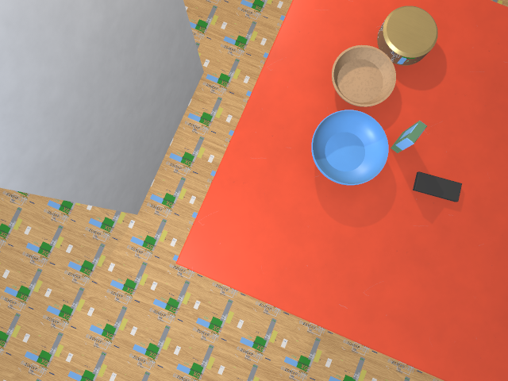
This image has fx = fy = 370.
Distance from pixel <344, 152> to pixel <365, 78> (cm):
12.6
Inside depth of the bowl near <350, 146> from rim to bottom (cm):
3.0
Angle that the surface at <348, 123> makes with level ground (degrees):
36
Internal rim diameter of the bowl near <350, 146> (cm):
11.1
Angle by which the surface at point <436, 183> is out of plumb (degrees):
90
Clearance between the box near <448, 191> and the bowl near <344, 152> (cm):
6.2
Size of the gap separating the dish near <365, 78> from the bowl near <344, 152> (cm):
1.2
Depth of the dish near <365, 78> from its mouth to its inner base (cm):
1.9
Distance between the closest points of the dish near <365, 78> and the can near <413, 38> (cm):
0.8
